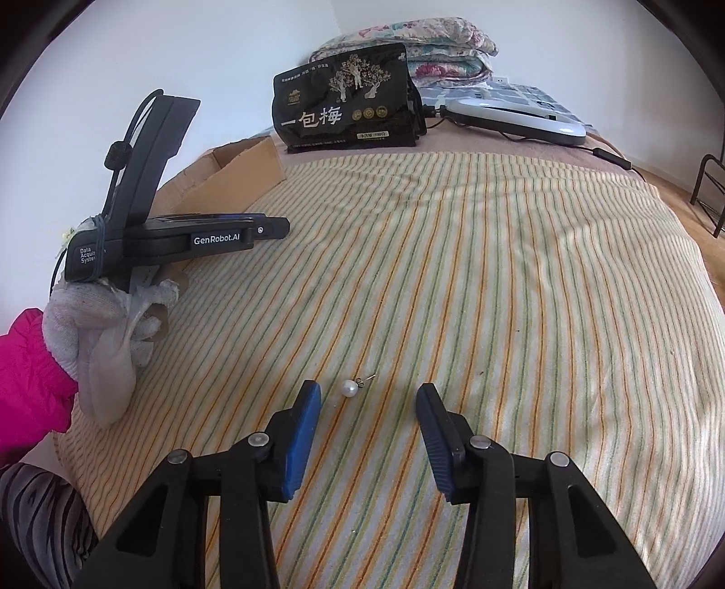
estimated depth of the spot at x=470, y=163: 10 inches
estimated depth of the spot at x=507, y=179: 9 inches
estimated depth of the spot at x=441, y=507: 4 inches
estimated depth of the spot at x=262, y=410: 5 inches
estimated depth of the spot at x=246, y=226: 6 inches
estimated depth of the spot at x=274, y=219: 8 inches
